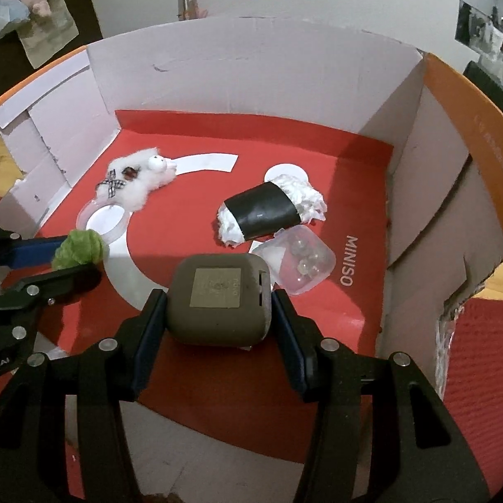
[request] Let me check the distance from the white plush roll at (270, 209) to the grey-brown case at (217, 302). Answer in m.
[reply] 0.065m
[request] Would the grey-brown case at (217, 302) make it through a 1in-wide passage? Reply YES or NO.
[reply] NO
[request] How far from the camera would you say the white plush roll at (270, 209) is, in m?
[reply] 0.143m
